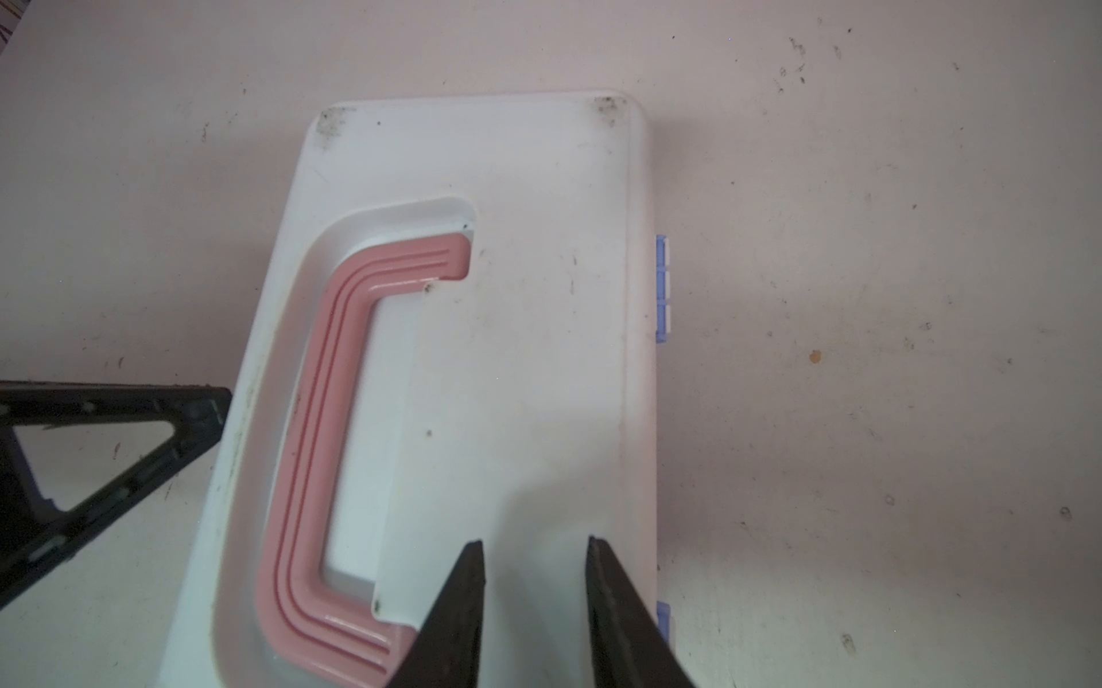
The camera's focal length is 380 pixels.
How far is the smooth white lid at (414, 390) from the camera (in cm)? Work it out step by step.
Physical size ≈ 13.5 cm
Opposite edges: (236, 383), (655, 401)
Size in the image = √((655 − 236)² + (401 − 383)²) = 419 px
Depth = focal length × physical size ÷ size in the image = 380 × 13.5 ÷ 419 = 12.2 cm
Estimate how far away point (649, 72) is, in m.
0.301
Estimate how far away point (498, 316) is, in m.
0.120
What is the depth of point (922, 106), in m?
0.261
